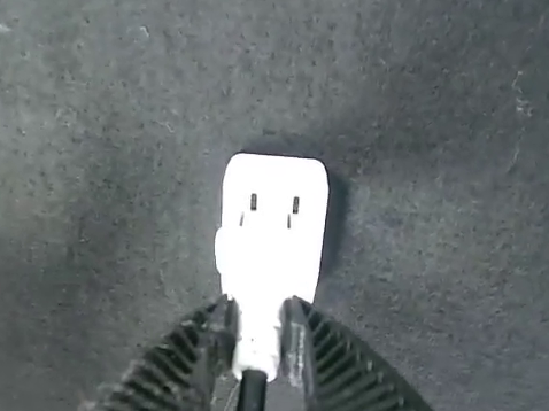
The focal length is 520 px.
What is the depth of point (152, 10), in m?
0.14
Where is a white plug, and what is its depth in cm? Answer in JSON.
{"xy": [276, 195], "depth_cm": 14.8}
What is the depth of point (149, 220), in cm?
17.0
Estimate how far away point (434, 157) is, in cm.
15.6
